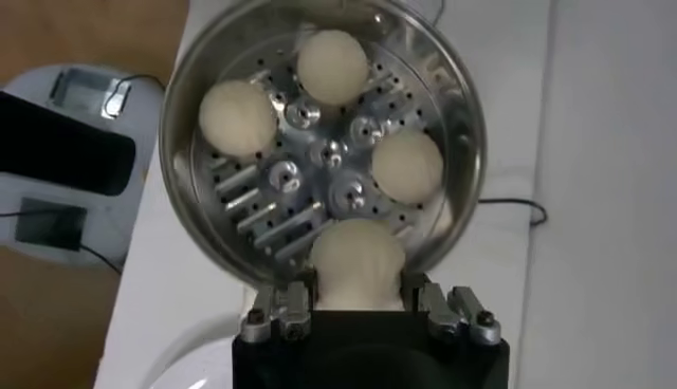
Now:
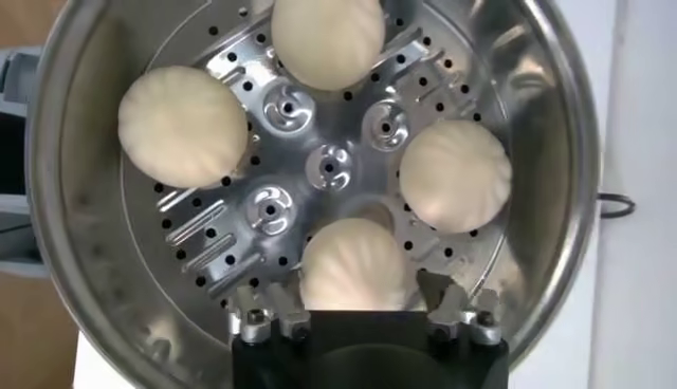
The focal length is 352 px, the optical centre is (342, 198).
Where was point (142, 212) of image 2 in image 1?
[202, 170]
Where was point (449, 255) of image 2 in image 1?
[402, 219]
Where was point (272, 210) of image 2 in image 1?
[286, 177]
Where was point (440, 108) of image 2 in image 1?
[402, 123]
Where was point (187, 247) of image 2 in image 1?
[228, 195]
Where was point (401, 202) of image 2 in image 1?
[372, 181]
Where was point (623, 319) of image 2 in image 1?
[544, 304]
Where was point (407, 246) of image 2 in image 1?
[374, 210]
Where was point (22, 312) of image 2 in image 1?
[26, 298]
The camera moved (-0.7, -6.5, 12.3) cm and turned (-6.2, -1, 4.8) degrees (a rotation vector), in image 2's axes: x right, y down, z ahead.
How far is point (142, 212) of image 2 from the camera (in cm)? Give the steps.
In image 1: (202, 170)
Lens distortion: small
Without the rotation = (202, 170) rotated by (6.2, 1, -4.8) degrees = (204, 143)
Disparity in y = 143 − 212 = -69 px
Pixels from centre = 143 − 198 = -55 px
Depth = (focal length × move down − pixels from centre × move ahead) / disparity = (352 × (-6.5) − (-55) × 12.3) / (-69) = (-2288 − (-676.5)) / (-69) = -1611.5 / (-69) = 23.4 cm
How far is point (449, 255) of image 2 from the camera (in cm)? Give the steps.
In image 1: (402, 219)
Lens distortion: small
Without the rotation = (402, 219) rotated by (6.2, 1, -4.8) degrees = (408, 176)
Disparity in y = 176 − 255 = -79 px
Pixels from centre = 176 − 198 = -22 px
Depth = (focal length × move down − pixels from centre × move ahead) / disparity = (352 × (-6.5) − (-22) × 12.3) / (-79) = (-2288 − (-270.6)) / (-79) = -2017.4 / (-79) = 25.5 cm
